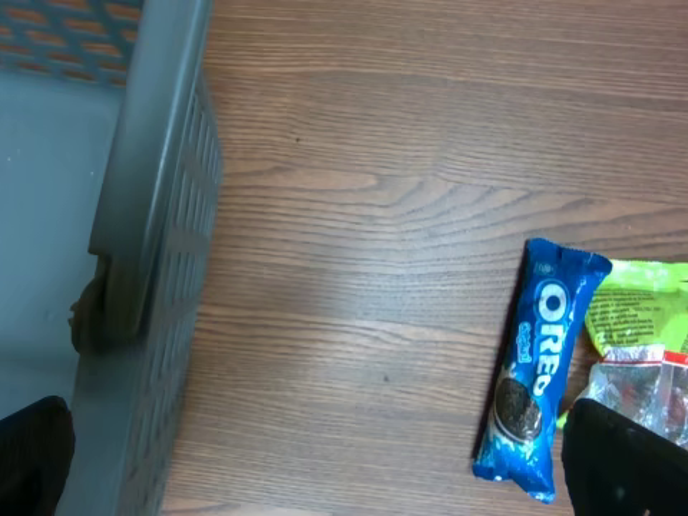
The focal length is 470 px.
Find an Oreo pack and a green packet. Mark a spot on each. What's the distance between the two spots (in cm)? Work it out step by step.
Oreo pack: at (565, 271), depth ≈ 35.9 cm
Green packet: at (668, 307), depth ≈ 36.1 cm
Offset in the image plane ≈ 8.7 cm
Depth offset = 36.1 - 35.9 = 0.2 cm
Straight-line distance = √(offset in the image plane² + depth offset²) = √(8.7² + 0.2²) = 8.7 cm
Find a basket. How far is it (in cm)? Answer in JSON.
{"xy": [37, 145], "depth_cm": 36.9}
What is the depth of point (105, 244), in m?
0.112
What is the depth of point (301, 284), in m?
0.391
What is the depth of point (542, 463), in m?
0.354
